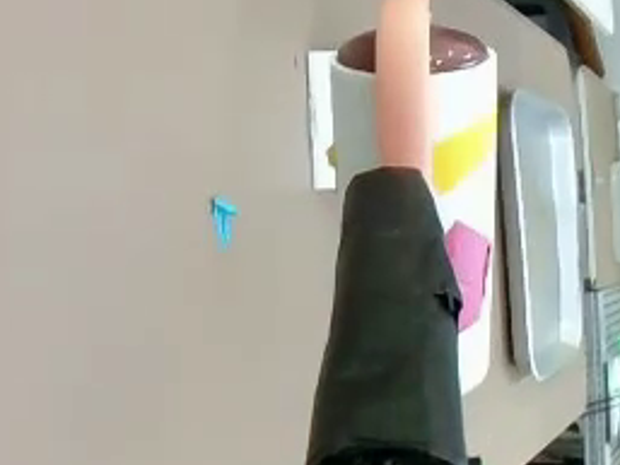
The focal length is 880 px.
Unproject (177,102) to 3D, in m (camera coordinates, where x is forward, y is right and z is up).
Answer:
(0.507, -0.078, 0.076)

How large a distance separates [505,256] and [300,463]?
0.491 m

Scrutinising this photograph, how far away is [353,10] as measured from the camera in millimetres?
715

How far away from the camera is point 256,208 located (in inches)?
22.59

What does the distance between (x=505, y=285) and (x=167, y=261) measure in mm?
603

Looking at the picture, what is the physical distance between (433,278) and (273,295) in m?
0.448

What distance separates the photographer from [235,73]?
55.8 centimetres

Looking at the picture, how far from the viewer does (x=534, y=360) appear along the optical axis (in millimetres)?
994

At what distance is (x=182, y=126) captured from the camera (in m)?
0.509

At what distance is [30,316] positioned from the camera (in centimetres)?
40.0

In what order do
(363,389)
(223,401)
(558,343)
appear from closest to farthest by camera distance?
(363,389)
(223,401)
(558,343)

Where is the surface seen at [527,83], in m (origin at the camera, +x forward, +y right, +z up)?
(1.159, 0.295, 0.204)

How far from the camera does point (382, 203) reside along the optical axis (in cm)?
15.8

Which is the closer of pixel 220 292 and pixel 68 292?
pixel 68 292

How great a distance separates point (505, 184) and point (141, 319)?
62.9 centimetres

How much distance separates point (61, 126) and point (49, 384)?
128 mm

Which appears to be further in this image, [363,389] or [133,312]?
[133,312]

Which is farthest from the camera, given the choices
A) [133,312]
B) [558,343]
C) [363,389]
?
[558,343]

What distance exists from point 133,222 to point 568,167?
2.984 feet

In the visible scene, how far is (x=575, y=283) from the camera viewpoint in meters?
1.234

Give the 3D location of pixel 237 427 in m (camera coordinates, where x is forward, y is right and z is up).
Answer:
(0.537, -0.045, -0.122)

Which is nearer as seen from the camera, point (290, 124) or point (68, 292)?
point (68, 292)

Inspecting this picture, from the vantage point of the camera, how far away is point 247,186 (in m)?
0.564
